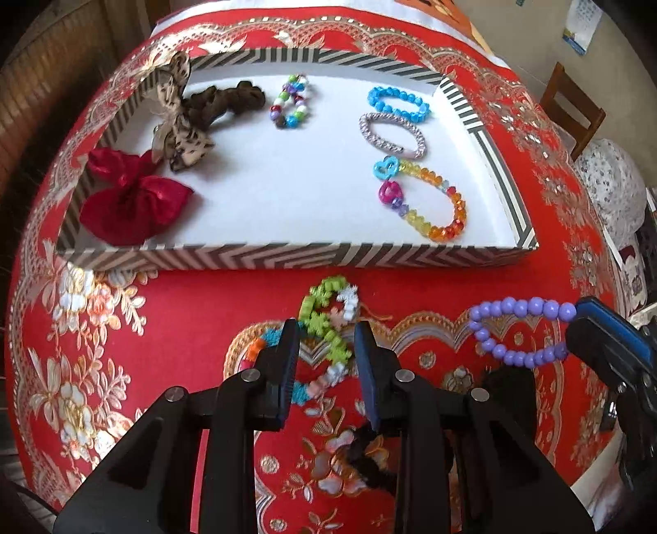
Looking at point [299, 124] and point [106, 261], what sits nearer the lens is point [106, 261].
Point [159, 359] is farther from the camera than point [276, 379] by 3.9 cm.
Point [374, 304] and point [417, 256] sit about 3.7 cm from each other.
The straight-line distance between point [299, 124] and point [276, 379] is 18.9 cm.
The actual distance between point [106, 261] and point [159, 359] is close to 6.7 cm.
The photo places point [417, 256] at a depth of 13.2 cm.
